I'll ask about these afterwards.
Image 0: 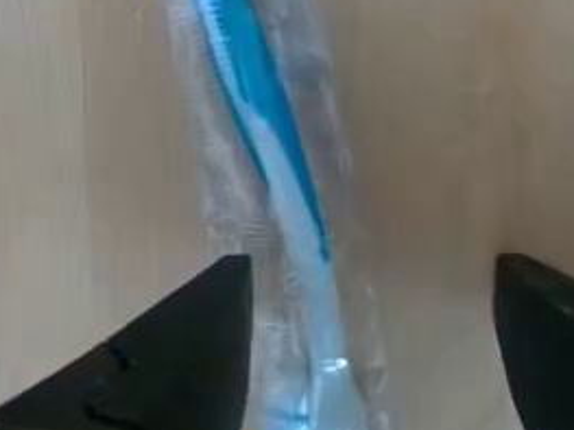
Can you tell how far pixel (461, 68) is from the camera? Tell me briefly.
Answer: Its depth is about 10.2cm.
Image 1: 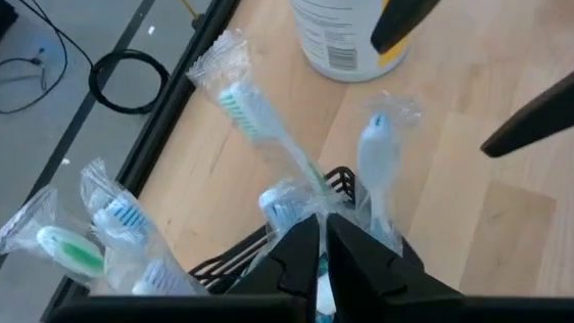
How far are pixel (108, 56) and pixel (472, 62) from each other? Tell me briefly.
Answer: Roughly 124.7cm.
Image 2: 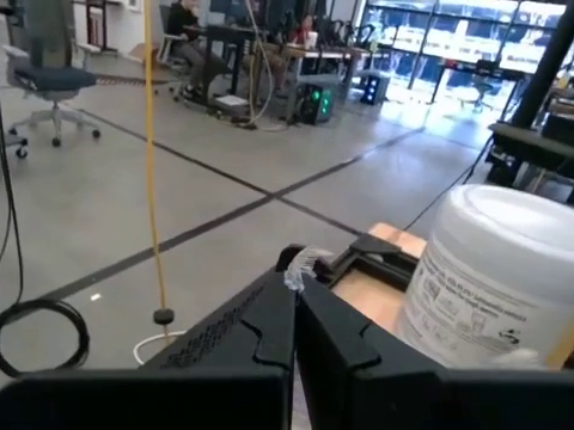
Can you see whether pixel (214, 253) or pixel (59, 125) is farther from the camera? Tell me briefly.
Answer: Pixel (59, 125).
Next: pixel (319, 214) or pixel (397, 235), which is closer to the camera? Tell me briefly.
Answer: The closer one is pixel (397, 235).
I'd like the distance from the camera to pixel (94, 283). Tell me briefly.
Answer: Roughly 160.0cm.
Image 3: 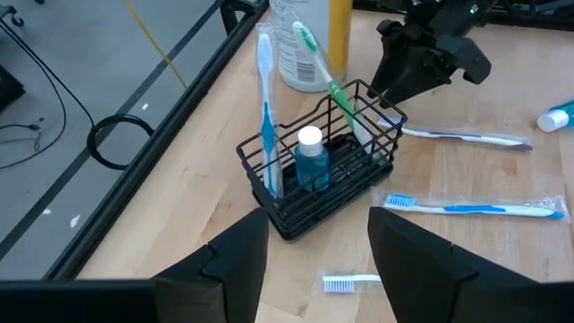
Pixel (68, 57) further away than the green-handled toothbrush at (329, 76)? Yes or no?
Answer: Yes.
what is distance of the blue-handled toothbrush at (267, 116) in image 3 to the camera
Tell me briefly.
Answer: It's roughly 26.1cm from the lens.
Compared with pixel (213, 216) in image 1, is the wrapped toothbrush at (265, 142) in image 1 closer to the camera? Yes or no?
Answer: Yes.
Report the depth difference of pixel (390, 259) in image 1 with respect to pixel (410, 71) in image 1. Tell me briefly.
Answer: Something like -23.6cm.
